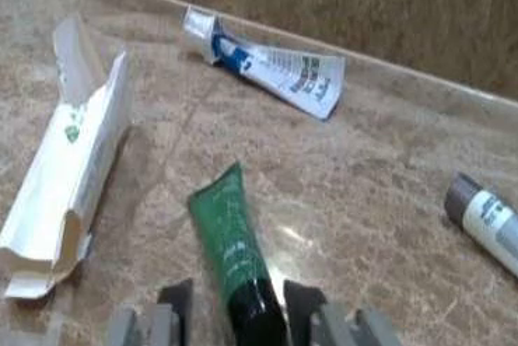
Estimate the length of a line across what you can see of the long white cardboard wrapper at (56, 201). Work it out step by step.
Physical span ≈ 15.5 cm
Edges: (30, 298), (97, 54)
Apparent span = sqrt((97 - 30)^2 + (298 - 54)^2) = 253 px
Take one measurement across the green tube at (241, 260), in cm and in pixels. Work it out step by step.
Physical span ≈ 2.3 cm
Edges: (215, 268), (260, 255)
Apparent span = sqrt((260 - 215)^2 + (268 - 255)^2) = 47 px
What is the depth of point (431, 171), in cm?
30.9
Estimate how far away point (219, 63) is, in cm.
41.3
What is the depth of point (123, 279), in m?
0.241
